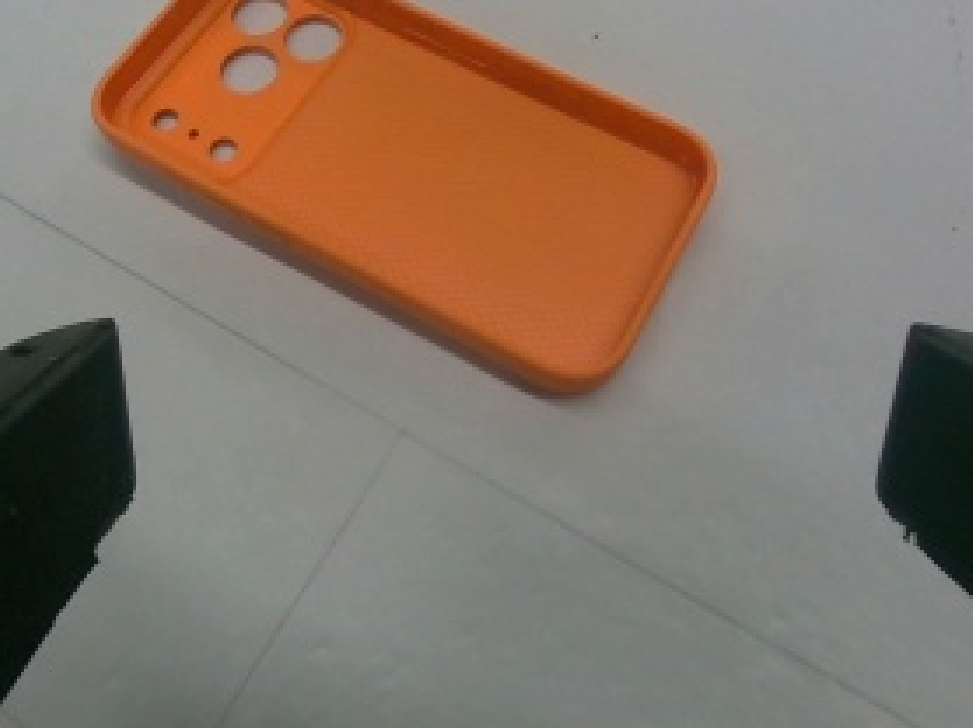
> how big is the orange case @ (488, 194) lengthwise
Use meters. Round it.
0.16 meters
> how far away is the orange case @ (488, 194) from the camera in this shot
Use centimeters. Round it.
20 centimeters
